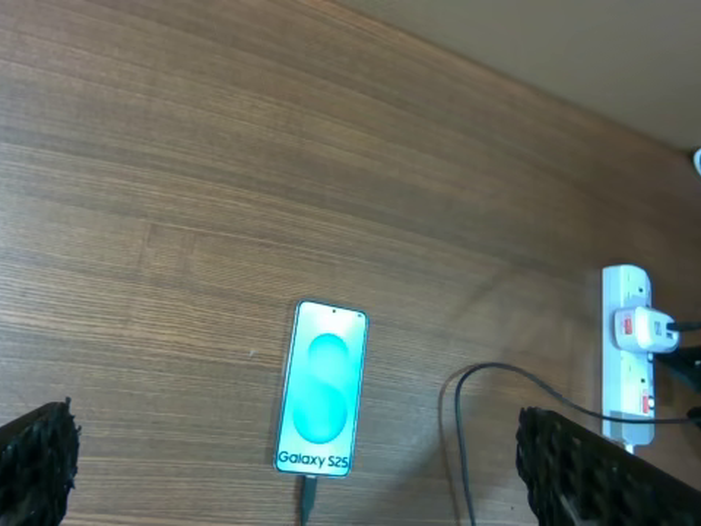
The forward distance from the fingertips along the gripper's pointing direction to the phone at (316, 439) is 23cm.
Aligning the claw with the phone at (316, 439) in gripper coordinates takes 1cm to the right and 24cm down.
